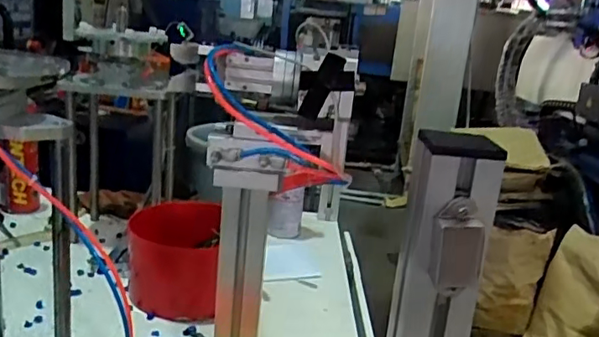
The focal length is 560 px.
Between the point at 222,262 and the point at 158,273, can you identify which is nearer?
the point at 222,262

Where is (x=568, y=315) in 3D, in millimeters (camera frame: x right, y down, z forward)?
(908, 497, 1894)

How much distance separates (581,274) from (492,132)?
675 mm

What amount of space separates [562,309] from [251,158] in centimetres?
177.0

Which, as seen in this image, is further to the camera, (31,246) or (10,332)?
(31,246)

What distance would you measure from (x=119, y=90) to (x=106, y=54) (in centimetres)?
5.5

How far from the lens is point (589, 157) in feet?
6.633

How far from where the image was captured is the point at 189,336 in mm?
695

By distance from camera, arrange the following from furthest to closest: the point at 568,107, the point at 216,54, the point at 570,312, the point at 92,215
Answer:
1. the point at 568,107
2. the point at 570,312
3. the point at 92,215
4. the point at 216,54

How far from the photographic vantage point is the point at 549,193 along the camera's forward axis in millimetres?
2052

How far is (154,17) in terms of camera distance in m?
2.637

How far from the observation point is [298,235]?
3.297 ft

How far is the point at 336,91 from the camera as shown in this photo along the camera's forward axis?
1.464 feet

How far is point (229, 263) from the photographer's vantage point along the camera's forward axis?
58.4 centimetres

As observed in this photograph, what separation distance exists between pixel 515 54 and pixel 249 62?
7.251 ft

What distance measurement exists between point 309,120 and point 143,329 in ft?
1.311

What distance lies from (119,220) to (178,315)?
0.978 feet

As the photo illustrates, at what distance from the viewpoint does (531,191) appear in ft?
6.683

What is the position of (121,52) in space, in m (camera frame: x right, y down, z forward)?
(-0.259, -0.169, 0.815)

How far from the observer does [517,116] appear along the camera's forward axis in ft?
8.507

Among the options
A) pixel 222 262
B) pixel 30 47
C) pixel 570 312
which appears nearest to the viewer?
pixel 222 262

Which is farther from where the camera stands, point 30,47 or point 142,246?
point 30,47

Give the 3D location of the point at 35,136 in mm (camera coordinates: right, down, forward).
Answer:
(-231, -28, 492)
